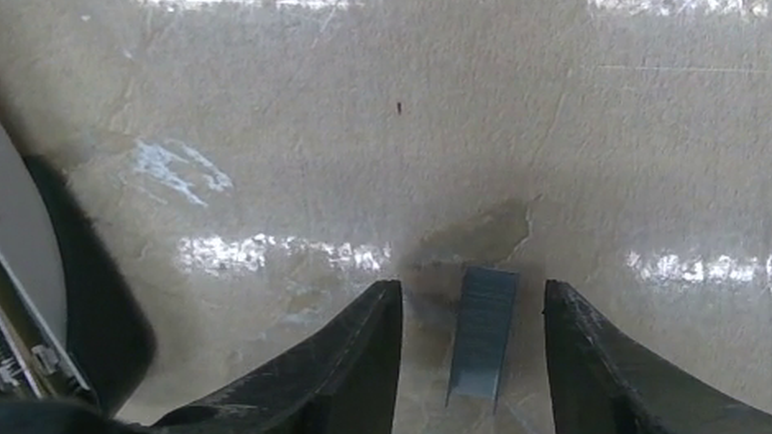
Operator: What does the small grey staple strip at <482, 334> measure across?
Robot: 1.3 cm
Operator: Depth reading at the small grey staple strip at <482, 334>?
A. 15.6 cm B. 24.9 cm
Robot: A
